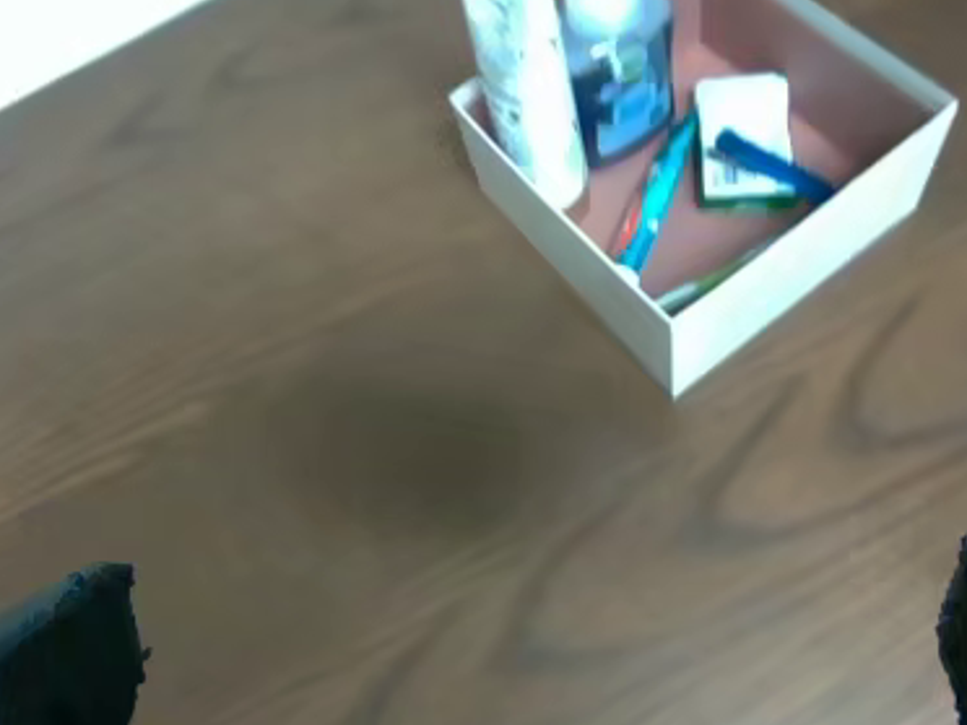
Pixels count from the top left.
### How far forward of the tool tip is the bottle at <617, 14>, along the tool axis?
39.6 centimeters

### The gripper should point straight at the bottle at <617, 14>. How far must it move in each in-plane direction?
right by 5.0 centimeters / up by 1.4 centimeters

